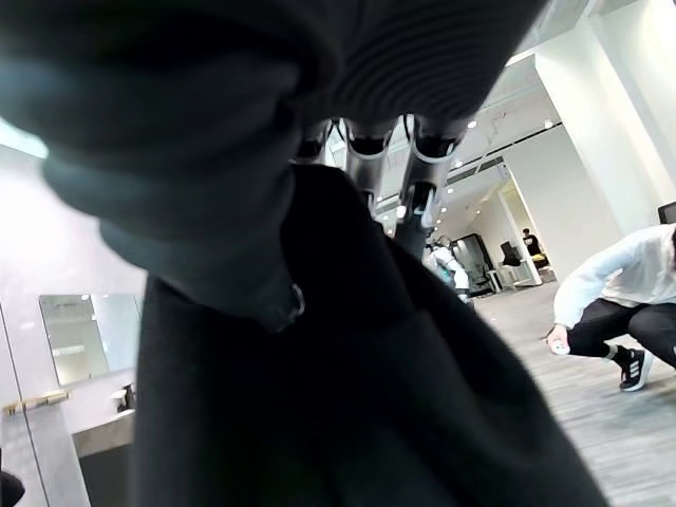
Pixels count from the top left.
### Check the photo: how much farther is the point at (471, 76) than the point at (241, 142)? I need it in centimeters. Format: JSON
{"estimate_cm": 2.1}

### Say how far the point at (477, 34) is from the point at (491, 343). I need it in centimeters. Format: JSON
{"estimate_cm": 6.4}

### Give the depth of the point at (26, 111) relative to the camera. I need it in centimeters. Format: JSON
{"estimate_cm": 4.6}

